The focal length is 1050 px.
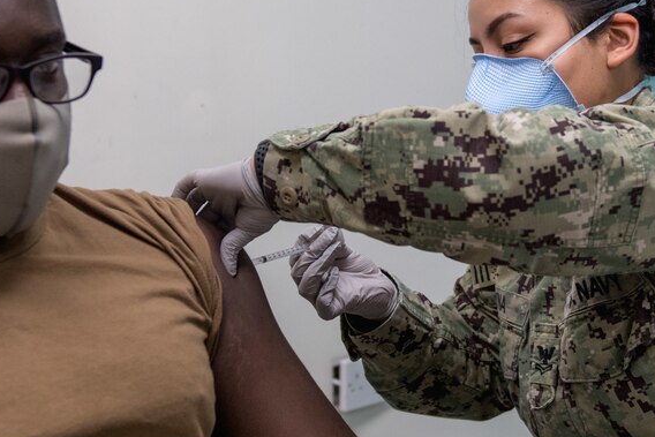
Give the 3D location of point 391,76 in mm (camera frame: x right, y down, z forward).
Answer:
(136, -306, 2320)

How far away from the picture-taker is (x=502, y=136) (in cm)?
126

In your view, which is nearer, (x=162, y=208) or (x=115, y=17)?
(x=162, y=208)

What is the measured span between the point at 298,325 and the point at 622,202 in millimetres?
980

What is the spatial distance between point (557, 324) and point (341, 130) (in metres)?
0.48

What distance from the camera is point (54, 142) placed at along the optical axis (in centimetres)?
108

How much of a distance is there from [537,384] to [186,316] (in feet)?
1.95

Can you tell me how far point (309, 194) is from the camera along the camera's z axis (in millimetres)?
1348

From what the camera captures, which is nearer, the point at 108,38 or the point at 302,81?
the point at 108,38

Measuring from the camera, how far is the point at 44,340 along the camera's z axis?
1.09 metres

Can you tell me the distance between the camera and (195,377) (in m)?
1.17

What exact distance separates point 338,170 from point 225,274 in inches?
8.2

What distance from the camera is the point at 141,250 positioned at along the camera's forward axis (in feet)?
4.15

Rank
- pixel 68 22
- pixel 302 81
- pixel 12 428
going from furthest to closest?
pixel 302 81 → pixel 68 22 → pixel 12 428

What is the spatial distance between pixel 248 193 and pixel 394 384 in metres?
0.52

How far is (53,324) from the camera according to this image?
3.65ft

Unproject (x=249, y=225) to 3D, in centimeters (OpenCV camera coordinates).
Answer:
(-11, 1, 143)

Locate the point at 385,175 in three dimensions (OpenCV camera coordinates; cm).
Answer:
(7, -5, 129)

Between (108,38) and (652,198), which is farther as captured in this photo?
(108,38)

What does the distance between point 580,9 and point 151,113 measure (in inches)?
29.0

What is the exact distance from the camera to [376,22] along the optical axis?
2.28 metres

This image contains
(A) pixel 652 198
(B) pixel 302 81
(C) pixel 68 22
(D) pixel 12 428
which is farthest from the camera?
(B) pixel 302 81

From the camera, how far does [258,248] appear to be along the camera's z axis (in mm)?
2047
